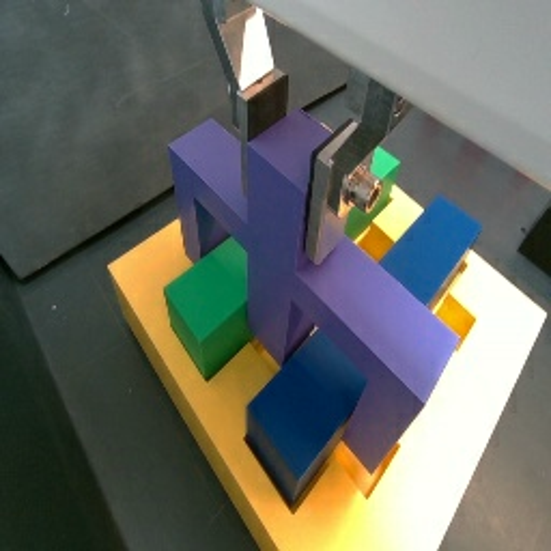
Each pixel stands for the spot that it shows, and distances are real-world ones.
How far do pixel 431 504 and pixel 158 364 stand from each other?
0.175m

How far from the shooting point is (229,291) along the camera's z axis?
19.4 cm

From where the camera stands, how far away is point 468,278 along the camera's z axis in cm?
25.8

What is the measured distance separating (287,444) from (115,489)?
13.1cm

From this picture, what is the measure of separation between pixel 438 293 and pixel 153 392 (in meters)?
0.205

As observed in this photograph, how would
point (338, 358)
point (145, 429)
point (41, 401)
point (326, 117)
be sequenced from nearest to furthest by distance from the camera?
1. point (338, 358)
2. point (41, 401)
3. point (145, 429)
4. point (326, 117)

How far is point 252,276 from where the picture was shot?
0.174 meters

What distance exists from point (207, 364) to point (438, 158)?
0.378 metres

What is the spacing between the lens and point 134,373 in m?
0.254

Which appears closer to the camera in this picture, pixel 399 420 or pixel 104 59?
pixel 399 420

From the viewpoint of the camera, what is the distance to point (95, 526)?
182 mm

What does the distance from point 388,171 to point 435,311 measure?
0.288 ft

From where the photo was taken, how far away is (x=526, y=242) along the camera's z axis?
34.9cm

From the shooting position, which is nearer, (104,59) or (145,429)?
(145,429)

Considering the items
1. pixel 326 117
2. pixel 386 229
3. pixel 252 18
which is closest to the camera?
pixel 252 18

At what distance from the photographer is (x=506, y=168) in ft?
1.413

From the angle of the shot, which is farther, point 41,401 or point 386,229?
point 386,229

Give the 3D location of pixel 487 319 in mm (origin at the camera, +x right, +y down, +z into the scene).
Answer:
(157, 22, 240)

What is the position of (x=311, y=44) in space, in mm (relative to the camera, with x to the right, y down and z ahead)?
(54, -226, 431)

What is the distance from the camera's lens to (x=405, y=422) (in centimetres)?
13.3

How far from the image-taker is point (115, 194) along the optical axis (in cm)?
31.6

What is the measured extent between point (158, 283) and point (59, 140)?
0.492ft

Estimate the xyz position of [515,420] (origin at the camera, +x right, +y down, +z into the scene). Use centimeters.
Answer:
(19.4, 8.5, 26.3)
